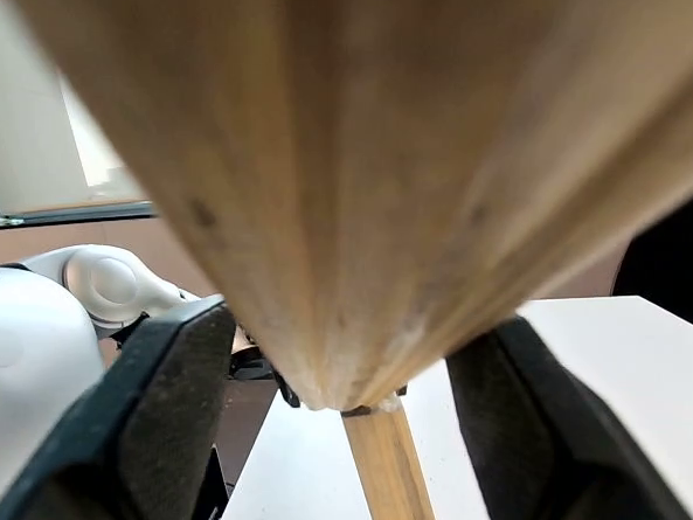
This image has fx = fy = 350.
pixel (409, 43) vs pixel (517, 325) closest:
pixel (409, 43)
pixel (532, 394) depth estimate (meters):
0.057
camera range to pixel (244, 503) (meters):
0.383
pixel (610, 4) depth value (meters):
0.034
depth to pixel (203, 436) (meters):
0.074
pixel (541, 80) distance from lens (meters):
0.040
